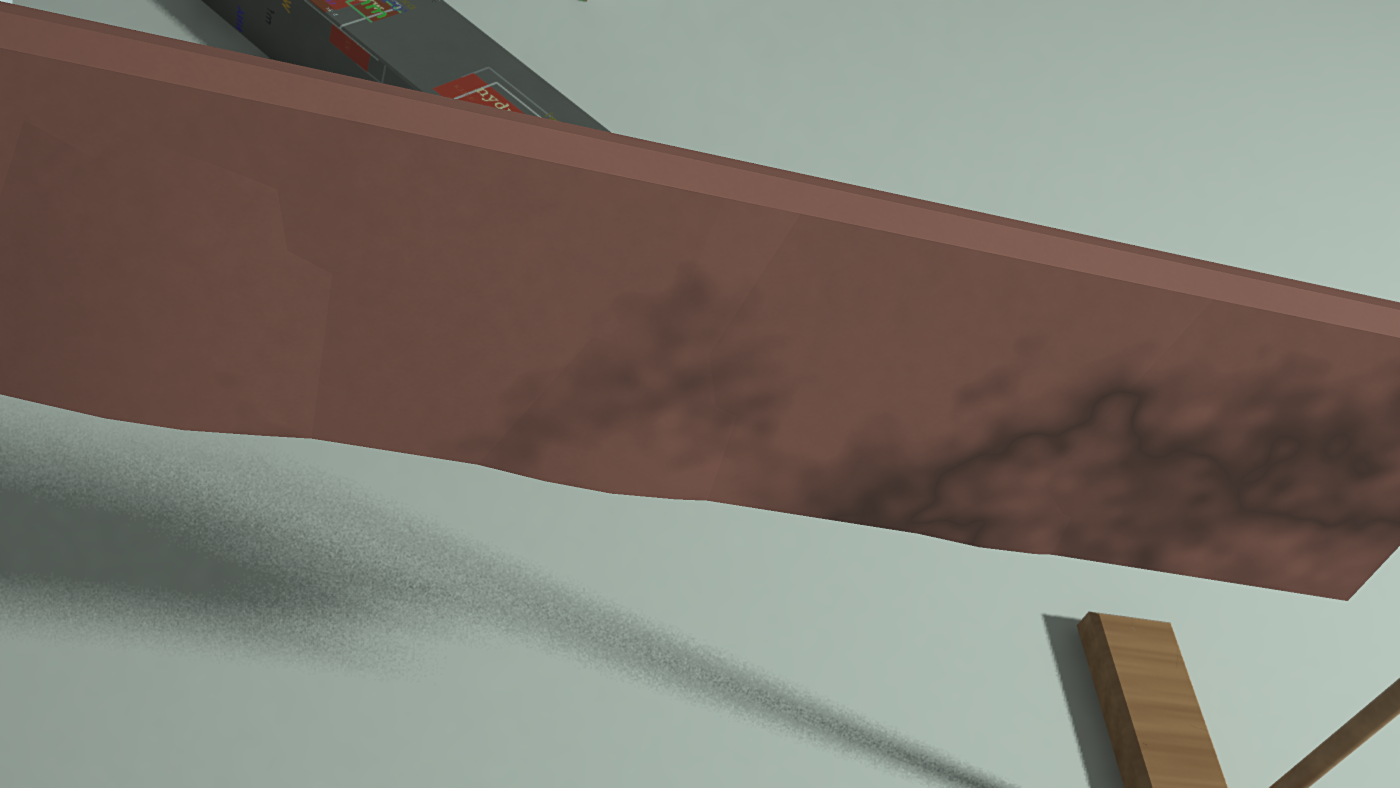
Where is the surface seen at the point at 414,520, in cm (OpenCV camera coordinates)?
(-8.1, 3.6, 41.0)

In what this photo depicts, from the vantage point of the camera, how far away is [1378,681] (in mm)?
488

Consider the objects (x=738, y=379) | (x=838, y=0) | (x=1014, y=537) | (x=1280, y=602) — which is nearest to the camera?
(x=738, y=379)

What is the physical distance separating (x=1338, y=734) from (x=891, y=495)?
17.0cm

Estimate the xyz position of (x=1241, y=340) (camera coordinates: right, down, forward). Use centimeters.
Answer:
(9.1, -0.9, 24.3)

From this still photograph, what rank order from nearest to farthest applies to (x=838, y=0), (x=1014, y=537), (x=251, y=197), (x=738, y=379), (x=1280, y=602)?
(x=251, y=197)
(x=738, y=379)
(x=1014, y=537)
(x=1280, y=602)
(x=838, y=0)

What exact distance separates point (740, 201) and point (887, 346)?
0.040 metres

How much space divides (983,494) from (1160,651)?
21.5 cm

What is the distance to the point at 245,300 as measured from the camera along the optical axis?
0.219 meters

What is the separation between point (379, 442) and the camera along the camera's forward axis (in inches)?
9.64

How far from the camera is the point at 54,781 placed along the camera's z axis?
32.9 centimetres

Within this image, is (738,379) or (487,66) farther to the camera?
(487,66)

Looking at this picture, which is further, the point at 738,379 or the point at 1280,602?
the point at 1280,602

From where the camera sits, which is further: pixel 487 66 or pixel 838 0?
pixel 838 0

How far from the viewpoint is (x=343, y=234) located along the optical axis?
0.697ft

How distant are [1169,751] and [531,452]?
260mm

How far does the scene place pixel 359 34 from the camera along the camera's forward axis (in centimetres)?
49.9

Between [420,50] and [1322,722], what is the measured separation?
1.239 ft

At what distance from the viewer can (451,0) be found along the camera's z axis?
1.953ft

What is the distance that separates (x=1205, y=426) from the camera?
0.843 ft

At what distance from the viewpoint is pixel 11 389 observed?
0.229 metres

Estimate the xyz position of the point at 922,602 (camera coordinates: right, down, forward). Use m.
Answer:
(0.069, 0.065, 0.449)

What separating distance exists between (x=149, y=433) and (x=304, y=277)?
21.0cm
